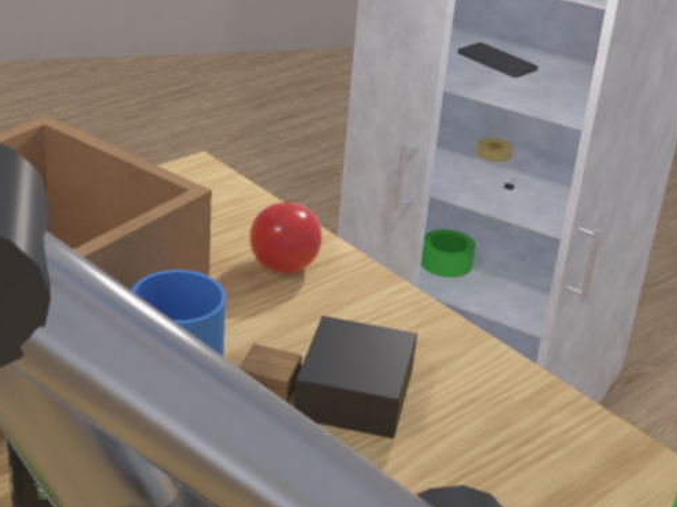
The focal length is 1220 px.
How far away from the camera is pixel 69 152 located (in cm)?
106.6

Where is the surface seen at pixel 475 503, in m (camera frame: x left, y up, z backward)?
(-0.064, -0.118, -0.581)

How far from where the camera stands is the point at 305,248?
1086 millimetres

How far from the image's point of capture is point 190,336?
539 mm

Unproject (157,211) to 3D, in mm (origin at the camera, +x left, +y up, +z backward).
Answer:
(142, 33, -956)

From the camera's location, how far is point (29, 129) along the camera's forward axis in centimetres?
106.1

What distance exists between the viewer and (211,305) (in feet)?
3.027

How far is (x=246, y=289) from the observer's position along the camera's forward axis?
1089 millimetres

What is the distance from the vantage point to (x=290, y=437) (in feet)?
1.743

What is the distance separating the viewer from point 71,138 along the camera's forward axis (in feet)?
3.465

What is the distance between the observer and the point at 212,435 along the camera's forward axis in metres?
0.518

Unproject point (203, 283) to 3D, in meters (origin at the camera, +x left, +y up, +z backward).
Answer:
(0.102, -0.023, -0.919)
